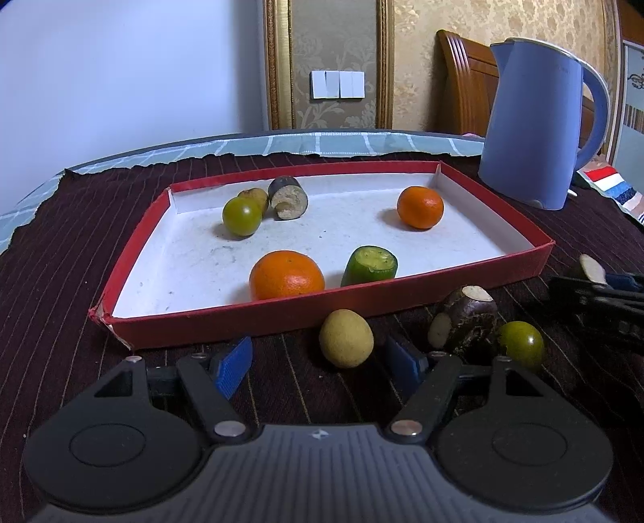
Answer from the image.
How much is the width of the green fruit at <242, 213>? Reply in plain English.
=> From the image, the width of the green fruit at <242, 213> is estimated at 3.3 cm.
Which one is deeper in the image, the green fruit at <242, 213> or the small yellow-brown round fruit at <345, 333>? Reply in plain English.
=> Depth comparison of the small yellow-brown round fruit at <345, 333> and the green fruit at <242, 213>: the farther is the green fruit.
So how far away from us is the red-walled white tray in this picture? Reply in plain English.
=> From where the picture was taken, the red-walled white tray is about 20.1 cm away.
